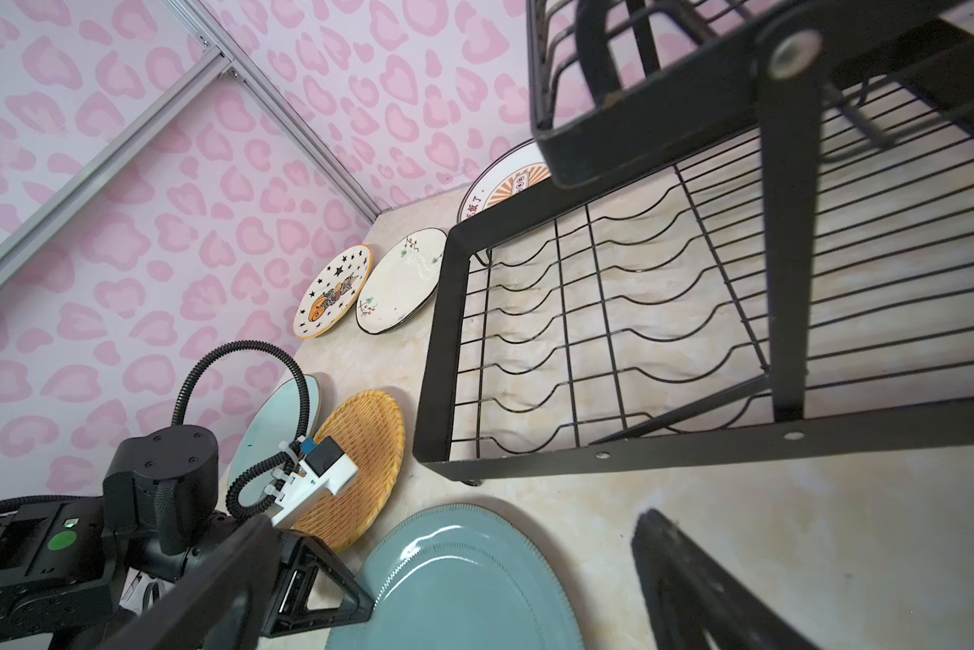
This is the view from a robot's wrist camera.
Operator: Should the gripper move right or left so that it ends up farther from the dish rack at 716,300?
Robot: left
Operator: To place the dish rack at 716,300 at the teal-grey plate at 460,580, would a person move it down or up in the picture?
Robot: down
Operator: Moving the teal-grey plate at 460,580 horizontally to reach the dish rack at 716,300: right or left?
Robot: right
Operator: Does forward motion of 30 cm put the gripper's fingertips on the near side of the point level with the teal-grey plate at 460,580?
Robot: no
